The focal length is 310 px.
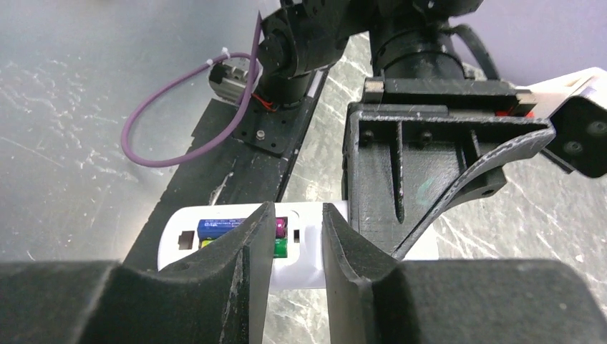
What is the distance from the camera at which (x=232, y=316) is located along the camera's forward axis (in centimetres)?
7.2

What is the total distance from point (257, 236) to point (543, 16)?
0.657 meters

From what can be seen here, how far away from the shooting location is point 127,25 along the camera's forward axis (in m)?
0.441

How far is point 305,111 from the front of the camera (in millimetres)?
444

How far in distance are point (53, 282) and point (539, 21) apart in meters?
0.708

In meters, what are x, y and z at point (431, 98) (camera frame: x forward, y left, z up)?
(0.161, -0.064, 0.037)

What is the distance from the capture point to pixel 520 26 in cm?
54.5

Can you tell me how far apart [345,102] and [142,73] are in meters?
0.285

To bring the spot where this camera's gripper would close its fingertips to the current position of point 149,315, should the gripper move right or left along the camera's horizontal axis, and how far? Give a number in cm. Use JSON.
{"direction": "left", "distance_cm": 1.6}

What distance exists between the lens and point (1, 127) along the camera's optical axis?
1.106 ft

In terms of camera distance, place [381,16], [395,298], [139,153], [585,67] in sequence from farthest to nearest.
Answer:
[585,67] > [139,153] > [381,16] > [395,298]

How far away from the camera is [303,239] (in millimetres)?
152

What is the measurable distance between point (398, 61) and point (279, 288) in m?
0.149

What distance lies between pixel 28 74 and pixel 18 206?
17.4cm

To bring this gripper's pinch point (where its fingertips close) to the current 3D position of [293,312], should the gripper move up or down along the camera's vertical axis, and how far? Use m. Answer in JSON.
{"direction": "down", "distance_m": 0.130}

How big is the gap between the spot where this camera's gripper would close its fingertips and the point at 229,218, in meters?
0.036

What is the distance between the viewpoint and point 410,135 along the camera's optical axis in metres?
0.159

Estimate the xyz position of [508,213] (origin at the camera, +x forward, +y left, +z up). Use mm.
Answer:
(451, -292, -63)

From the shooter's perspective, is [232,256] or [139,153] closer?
[232,256]

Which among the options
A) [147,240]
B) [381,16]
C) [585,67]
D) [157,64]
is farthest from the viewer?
[585,67]

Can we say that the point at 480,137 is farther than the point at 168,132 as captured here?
No

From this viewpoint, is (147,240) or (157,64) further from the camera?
(157,64)

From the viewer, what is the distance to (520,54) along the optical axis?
58.6cm

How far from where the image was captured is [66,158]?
33.7 centimetres

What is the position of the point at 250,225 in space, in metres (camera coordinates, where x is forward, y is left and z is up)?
(0.111, 0.021, -0.020)

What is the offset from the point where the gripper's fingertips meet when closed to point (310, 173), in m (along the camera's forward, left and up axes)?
(0.256, -0.007, 0.015)

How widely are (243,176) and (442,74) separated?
261 mm
